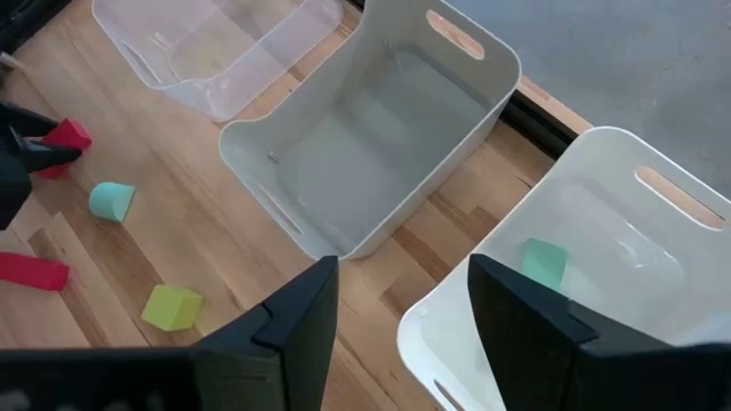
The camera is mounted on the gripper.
To reach the green cube near (544,256), the hand has to go right.
The gap from the gripper tips to the yellow-green cube near (174,306) is around eleven inches.
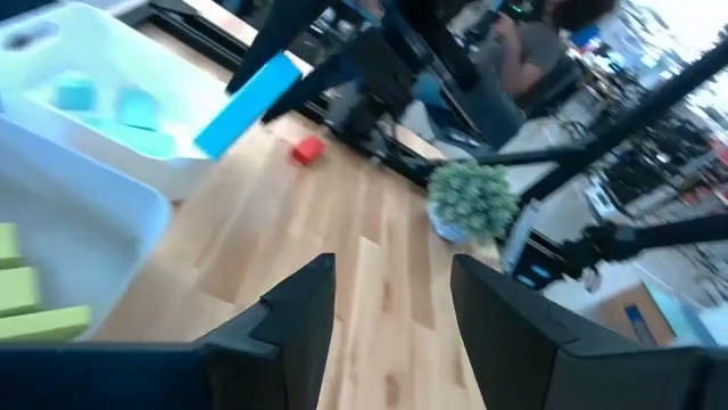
To reach the yellow-green block near (18,279), the hand has to go left.
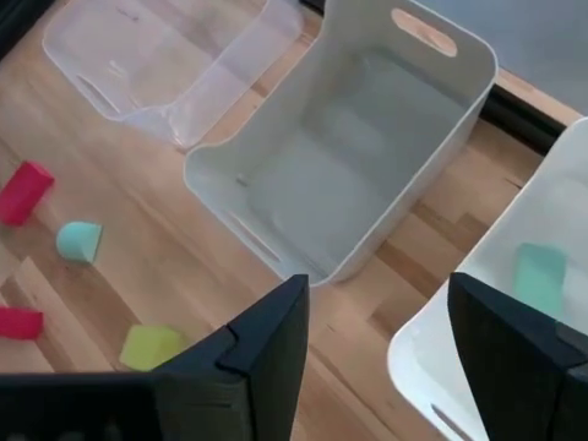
To reach the yellow-green cube, the hand has to go left.
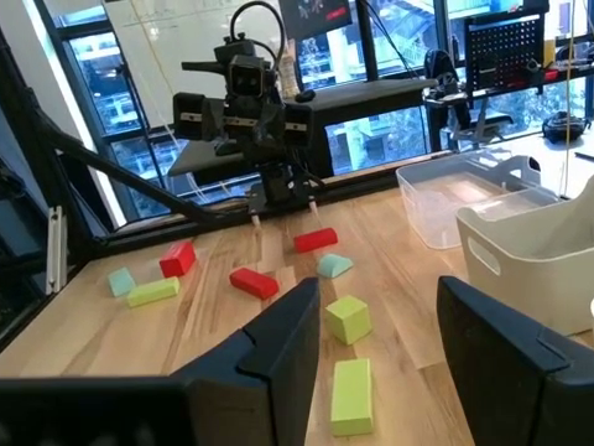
To reach the teal block near (333,264), the hand has to go left.
